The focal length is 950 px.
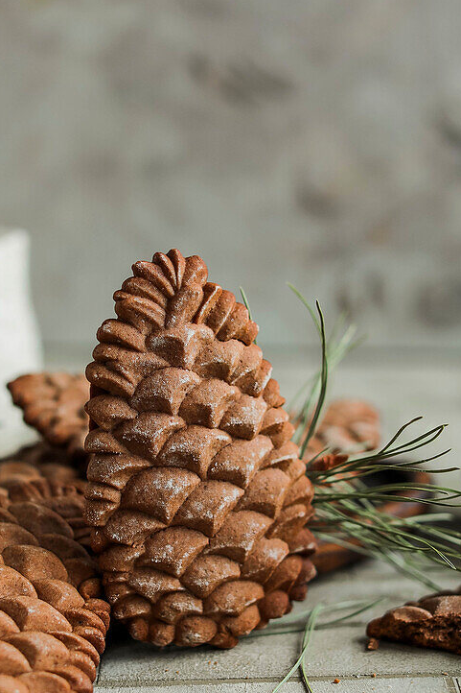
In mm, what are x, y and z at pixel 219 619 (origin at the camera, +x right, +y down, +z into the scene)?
(-4, 104, 359)

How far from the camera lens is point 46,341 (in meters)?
1.07

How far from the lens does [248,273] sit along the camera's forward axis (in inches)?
40.4

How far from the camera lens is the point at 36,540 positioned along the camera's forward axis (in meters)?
0.37

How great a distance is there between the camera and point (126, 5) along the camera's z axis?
0.98m

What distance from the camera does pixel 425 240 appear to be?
100 cm

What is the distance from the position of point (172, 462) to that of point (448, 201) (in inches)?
28.4

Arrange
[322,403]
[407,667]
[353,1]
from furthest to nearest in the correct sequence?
[353,1], [322,403], [407,667]

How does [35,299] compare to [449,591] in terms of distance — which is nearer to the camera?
[449,591]

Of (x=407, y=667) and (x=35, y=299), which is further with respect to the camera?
(x=35, y=299)

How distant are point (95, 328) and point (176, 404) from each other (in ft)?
2.37

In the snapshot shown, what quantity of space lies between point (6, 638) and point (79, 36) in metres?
0.79

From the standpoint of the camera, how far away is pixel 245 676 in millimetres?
356

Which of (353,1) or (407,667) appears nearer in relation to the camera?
(407,667)

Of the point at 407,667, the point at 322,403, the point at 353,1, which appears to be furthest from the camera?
the point at 353,1

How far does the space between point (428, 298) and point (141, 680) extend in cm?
72

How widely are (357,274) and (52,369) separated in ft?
1.10

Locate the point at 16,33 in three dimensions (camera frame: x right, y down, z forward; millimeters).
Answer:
(-222, -324, 993)

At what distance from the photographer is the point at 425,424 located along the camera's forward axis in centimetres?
70

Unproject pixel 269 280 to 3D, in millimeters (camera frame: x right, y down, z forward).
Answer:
(42, -70, 1024)

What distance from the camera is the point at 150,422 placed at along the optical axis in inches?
13.5

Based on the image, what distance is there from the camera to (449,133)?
99cm

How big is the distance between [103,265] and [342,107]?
302 mm
